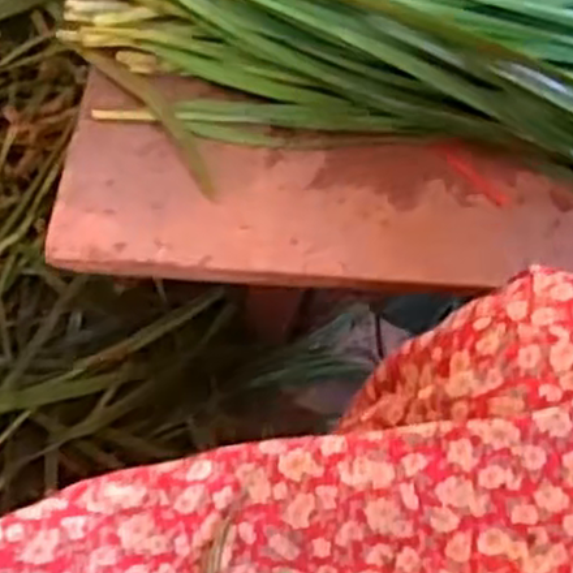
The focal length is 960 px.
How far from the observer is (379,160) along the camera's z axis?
48.0 cm

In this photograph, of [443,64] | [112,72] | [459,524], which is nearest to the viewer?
[459,524]

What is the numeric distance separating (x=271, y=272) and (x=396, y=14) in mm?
134

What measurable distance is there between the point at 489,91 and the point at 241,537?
0.749 ft

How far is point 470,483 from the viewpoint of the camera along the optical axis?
33.6cm

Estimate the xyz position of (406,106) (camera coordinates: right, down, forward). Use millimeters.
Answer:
(59, -88, 460)

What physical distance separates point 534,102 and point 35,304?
0.444 m

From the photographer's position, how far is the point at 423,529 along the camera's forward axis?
1.134ft

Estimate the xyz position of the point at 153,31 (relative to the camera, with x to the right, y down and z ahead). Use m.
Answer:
(-0.067, -0.129, 0.482)

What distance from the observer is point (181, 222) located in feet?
1.515

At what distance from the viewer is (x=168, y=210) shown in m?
0.465

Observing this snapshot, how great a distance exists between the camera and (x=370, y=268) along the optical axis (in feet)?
1.485

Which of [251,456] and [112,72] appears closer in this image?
[251,456]

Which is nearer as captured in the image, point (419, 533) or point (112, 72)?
point (419, 533)

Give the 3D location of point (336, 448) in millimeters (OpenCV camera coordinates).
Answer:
(19, 58, 359)

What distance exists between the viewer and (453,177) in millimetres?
476

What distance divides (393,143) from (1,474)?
40.7 cm

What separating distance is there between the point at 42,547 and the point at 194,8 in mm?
240

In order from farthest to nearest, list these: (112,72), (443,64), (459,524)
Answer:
1. (112,72)
2. (443,64)
3. (459,524)

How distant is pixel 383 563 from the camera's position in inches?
13.95

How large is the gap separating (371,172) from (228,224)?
0.076 metres

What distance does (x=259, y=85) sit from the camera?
0.479m
